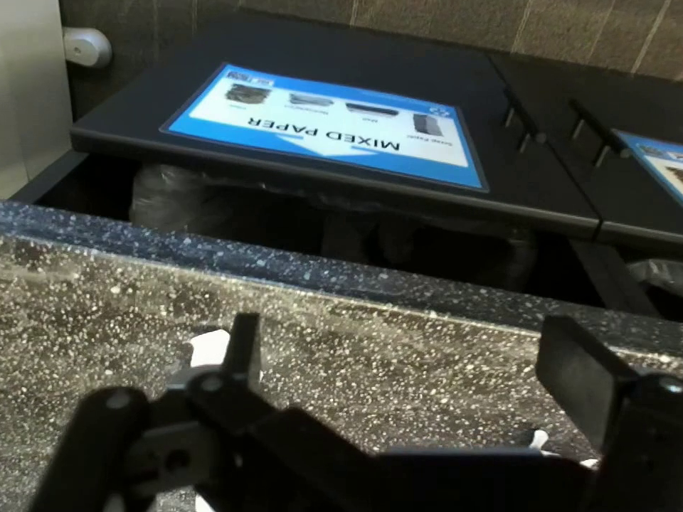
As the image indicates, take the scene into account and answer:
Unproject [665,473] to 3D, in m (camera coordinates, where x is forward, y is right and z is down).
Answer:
(0.085, 0.050, 0.034)

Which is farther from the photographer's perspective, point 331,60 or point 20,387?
point 331,60

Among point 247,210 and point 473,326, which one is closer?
point 473,326

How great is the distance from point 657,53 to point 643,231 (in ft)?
2.407

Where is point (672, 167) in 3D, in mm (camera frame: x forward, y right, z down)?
(595, 357, -96)

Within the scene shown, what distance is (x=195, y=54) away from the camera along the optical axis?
65.6 centimetres

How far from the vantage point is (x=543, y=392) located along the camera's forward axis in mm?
313

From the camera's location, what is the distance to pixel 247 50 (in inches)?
28.23

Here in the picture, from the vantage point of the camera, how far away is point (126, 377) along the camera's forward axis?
33.3cm

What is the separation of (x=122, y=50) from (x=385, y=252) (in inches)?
32.79

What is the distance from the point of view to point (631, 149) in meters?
0.622

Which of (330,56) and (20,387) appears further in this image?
(330,56)

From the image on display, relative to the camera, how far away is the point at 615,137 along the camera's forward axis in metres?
0.550

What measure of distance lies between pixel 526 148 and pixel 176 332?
420 mm

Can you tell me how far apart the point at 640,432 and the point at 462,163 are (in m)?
0.428

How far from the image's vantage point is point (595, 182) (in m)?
0.521

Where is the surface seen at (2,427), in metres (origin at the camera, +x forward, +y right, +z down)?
(0.379, -0.258, 0.131)

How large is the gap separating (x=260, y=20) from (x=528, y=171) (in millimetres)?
589

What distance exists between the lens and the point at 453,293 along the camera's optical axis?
30.4 cm

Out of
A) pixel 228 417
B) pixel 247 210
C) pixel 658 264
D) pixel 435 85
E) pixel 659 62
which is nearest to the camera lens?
pixel 228 417

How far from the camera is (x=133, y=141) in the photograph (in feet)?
1.411

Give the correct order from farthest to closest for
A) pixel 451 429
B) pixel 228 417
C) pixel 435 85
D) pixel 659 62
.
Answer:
pixel 659 62, pixel 435 85, pixel 451 429, pixel 228 417

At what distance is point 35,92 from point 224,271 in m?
0.921
